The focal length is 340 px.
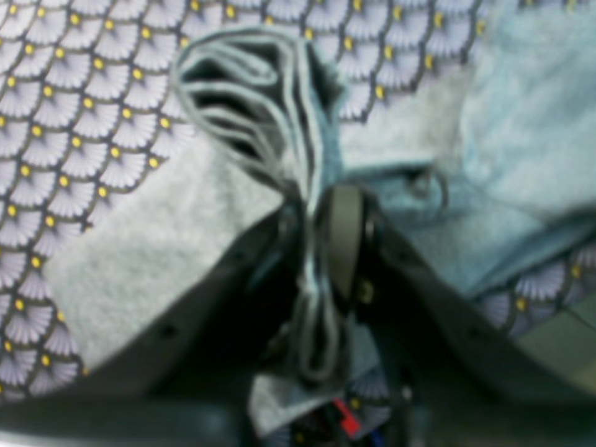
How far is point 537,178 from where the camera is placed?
0.559 feet

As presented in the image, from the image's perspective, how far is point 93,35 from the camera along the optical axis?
0.23m

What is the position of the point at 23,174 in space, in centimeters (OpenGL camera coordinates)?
(-17.9, 3.2, -23.2)

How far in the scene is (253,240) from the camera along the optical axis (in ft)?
0.31

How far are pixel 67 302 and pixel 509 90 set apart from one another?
0.29m

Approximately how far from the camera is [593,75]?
0.564ft

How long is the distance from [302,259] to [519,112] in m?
0.16

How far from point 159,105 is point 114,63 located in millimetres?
43

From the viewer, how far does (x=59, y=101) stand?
0.768ft

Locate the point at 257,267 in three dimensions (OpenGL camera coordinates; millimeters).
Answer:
(-10, -11, -83)

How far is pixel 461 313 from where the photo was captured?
0.215 feet

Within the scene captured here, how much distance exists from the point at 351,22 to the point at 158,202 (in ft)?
0.56

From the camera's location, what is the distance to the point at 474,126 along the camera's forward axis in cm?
17.8

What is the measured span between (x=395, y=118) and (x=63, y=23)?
0.23 metres

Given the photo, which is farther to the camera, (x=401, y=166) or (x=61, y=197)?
(x=61, y=197)

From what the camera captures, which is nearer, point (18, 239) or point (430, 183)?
point (430, 183)

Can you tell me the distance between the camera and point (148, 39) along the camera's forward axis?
23.0 cm

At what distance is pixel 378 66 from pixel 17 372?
11.73 inches

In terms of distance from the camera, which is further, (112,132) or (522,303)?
(112,132)

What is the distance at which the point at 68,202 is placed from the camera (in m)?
0.23

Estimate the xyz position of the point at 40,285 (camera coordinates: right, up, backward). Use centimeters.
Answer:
(-16.2, -3.9, -22.3)
